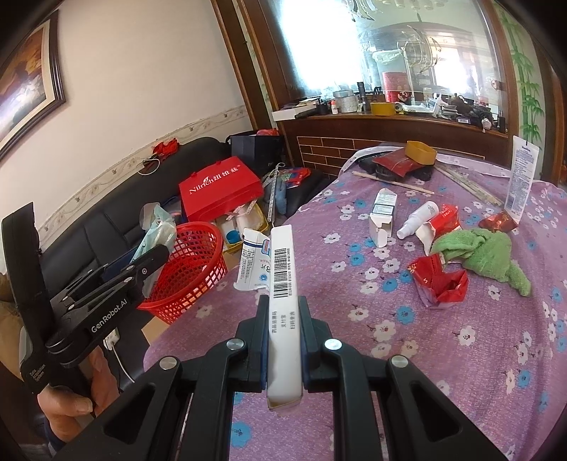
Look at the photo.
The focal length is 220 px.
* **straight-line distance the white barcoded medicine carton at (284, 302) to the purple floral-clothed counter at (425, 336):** 17 cm
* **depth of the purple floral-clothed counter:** 17 cm
